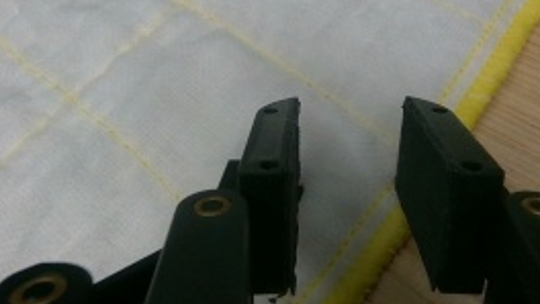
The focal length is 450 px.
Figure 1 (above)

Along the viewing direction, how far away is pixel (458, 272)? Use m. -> 0.073
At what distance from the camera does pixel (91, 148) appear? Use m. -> 0.125
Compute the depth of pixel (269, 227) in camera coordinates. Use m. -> 0.075
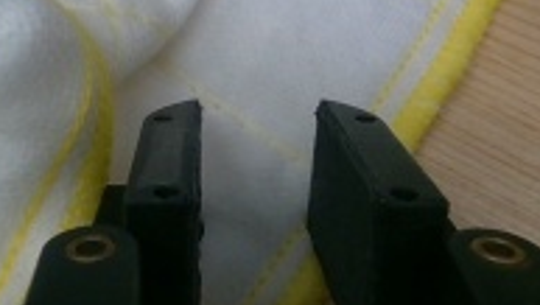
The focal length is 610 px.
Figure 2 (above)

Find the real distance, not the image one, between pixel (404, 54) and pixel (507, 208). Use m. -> 0.037
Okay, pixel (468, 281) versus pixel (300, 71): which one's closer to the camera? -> pixel (468, 281)
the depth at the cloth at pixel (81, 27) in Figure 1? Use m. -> 0.145
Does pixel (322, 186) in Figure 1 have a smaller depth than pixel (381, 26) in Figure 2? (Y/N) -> Y
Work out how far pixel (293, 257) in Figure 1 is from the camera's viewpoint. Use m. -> 0.081
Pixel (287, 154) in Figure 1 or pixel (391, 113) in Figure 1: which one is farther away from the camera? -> pixel (391, 113) in Figure 1
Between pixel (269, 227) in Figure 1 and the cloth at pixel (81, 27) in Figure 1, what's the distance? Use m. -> 0.107
